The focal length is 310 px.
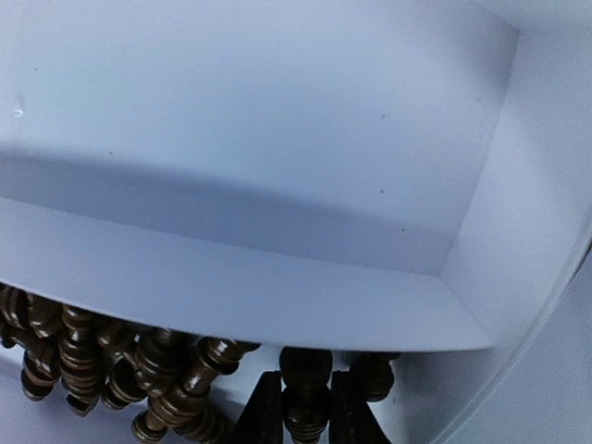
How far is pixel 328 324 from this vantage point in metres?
0.06

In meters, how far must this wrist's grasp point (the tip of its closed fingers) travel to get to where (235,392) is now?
0.03

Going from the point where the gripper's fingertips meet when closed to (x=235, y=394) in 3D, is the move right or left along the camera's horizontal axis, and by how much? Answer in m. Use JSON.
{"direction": "left", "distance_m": 0.025}

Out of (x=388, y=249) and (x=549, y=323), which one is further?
(x=388, y=249)

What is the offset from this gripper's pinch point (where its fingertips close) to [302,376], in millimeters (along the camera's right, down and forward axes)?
(-1, -16, -22)

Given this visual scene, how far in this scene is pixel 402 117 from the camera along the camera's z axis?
68 millimetres

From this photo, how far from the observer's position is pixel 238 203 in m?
0.07

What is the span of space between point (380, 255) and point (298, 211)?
26mm

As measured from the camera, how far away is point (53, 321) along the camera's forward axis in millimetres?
69

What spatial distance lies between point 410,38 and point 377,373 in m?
0.09

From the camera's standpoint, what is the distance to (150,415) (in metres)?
0.09

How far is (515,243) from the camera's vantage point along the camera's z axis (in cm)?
6.2

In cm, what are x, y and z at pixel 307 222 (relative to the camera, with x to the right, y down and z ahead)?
(0.2, 0.1, 7.6)

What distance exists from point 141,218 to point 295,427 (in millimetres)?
70

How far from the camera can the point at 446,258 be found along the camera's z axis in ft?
0.28

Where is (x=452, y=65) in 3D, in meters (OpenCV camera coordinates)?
(0.037, -0.037, 0.063)

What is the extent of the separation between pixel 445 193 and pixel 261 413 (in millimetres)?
74

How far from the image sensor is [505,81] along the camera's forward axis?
0.07 m

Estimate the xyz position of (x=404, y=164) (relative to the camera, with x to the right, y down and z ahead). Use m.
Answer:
(0.025, -0.013, 0.073)

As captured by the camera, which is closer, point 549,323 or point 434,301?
point 549,323

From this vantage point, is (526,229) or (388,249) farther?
(388,249)

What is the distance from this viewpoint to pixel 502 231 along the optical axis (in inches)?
2.60

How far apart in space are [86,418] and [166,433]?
0.04 meters

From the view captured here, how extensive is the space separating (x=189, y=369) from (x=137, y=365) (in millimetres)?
17
